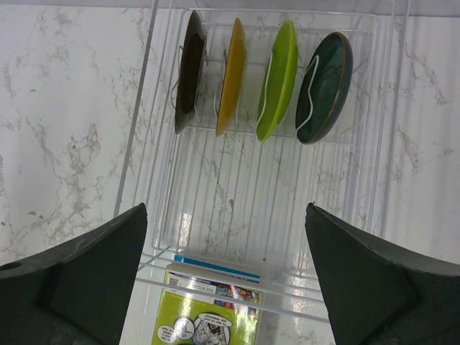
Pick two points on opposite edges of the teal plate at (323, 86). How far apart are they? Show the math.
True size ≈ 13.1 cm
Edges: (309, 144), (340, 32)
Apparent size = √((340 − 309)² + (144 − 32)²) = 116 px
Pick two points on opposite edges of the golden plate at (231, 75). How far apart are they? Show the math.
True size ≈ 12.3 cm
Edges: (224, 130), (242, 25)
Apparent size = √((242 − 224)² + (130 − 25)²) = 107 px
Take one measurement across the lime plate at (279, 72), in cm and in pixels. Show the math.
True size ≈ 13.3 cm
Edges: (266, 140), (292, 22)
Apparent size = √((292 − 266)² + (140 − 22)²) = 121 px
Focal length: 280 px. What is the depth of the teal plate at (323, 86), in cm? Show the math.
Depth = focal length × true size / apparent size = 280 × 13.1 / 116 = 31.6 cm
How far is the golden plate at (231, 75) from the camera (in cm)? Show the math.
Depth = focal length × true size / apparent size = 280 × 12.3 / 107 = 32.2 cm
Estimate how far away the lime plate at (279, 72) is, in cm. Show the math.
Depth = focal length × true size / apparent size = 280 × 13.3 / 121 = 30.8 cm
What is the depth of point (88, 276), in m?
0.09
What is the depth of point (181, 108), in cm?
32.4
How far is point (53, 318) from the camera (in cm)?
7.1
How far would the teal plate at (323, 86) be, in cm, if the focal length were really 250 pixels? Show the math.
Depth = focal length × true size / apparent size = 250 × 13.1 / 116 = 28.2 cm
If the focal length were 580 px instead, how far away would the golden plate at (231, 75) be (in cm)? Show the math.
Depth = focal length × true size / apparent size = 580 × 12.3 / 107 = 66.7 cm
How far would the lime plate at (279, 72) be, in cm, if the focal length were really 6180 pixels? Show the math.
Depth = focal length × true size / apparent size = 6180 × 13.3 / 121 = 679.3 cm
